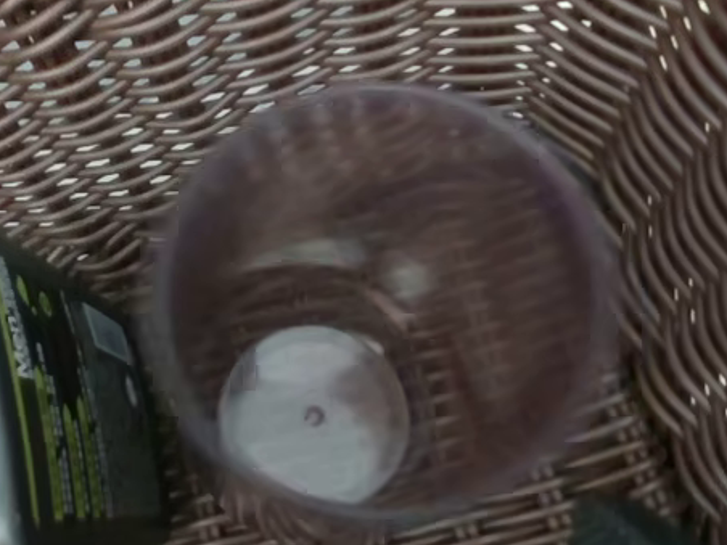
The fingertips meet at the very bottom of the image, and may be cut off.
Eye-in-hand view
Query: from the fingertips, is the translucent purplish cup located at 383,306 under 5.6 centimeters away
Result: no
